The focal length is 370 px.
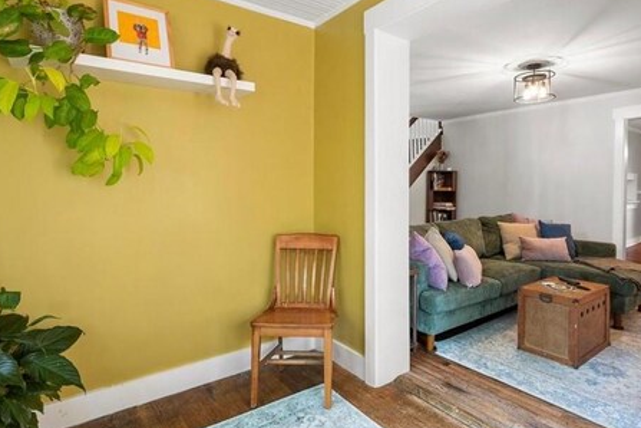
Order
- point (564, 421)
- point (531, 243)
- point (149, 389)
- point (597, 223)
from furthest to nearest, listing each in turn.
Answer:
point (597, 223)
point (531, 243)
point (149, 389)
point (564, 421)

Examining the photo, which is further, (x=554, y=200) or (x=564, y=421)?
(x=554, y=200)

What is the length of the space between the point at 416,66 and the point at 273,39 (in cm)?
184

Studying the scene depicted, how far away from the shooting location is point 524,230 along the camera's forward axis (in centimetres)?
433

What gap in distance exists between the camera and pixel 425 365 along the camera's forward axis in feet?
8.91

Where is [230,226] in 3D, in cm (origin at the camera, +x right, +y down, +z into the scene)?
(-60, 7, 261)

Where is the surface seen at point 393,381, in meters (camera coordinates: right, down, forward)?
(0.50, 1.09, 2.52)

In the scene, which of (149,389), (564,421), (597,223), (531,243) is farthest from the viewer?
(597,223)

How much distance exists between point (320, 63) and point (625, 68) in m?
3.38

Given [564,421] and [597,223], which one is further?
[597,223]

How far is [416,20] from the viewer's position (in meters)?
2.07

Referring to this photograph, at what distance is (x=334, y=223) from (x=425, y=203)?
15.8 ft

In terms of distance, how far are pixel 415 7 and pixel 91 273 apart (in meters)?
2.36

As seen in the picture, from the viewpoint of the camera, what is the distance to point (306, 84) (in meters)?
2.83

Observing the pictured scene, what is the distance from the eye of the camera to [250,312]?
275cm

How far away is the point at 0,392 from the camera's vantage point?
5.36ft

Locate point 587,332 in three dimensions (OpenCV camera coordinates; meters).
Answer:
(1.99, 0.87, 2.66)

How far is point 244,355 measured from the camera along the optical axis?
273cm

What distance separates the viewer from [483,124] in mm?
6174

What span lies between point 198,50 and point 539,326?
3126 millimetres

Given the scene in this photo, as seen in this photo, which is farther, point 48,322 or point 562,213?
point 562,213

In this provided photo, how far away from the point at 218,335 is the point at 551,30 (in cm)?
344

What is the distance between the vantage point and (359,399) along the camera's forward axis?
2.32 meters
